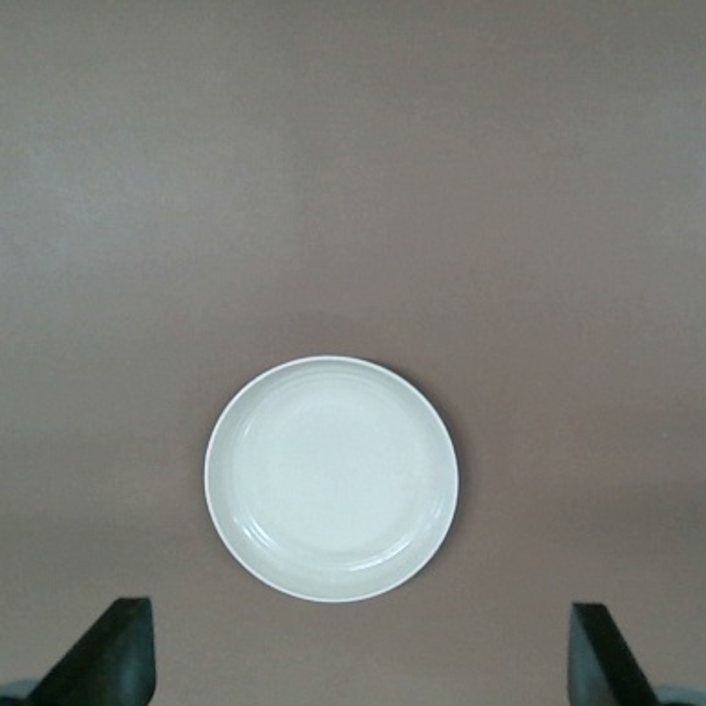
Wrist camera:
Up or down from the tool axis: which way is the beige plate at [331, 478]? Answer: Down
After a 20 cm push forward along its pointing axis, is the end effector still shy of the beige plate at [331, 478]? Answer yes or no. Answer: Yes
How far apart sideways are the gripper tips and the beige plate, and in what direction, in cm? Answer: Left by 5.2 cm
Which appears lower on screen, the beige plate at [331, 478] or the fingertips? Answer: The fingertips
